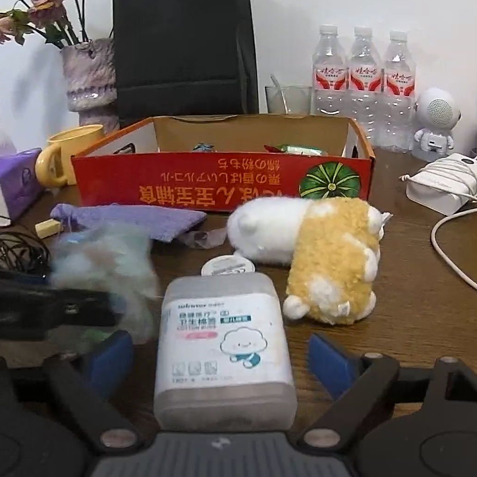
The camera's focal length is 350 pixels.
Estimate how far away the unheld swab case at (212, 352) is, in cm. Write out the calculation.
Real size: about 5.7 cm
Edges: (158, 352), (288, 352)
Size in the image = 288 - 158 = 130 px
Depth = focal length * real size / size in the image = 350 * 5.7 / 130 = 15.3 cm
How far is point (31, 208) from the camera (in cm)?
42.8
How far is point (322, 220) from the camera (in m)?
0.22
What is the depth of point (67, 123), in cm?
79.8
